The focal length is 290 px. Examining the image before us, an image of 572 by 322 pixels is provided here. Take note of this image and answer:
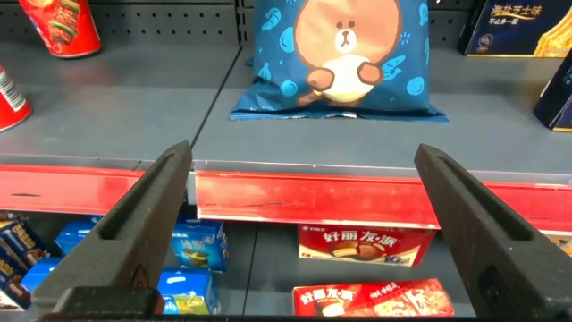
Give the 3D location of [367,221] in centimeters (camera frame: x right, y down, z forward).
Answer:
(6.8, 5.1, 23.8)

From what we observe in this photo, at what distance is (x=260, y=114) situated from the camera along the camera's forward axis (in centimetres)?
28.5

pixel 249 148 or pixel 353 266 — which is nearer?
pixel 249 148

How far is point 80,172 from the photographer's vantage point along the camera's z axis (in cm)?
24.1

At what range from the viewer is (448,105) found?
0.309 m

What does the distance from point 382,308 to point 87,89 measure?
0.504 metres

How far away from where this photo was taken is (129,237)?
75mm

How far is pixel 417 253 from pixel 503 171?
41.3 centimetres

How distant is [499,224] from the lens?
3.18 inches

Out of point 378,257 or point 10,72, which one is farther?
point 378,257

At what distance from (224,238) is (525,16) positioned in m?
0.596

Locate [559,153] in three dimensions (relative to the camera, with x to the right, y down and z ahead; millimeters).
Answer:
(233, -5, 243)

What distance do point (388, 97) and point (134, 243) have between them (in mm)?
249

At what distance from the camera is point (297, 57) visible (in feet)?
0.810

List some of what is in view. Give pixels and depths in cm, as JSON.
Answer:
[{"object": "blue shrimp chips bag", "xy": [335, 54], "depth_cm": 24.4}]

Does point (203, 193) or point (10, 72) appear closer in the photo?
point (203, 193)

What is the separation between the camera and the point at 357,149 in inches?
9.92

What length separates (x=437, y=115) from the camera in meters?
0.295
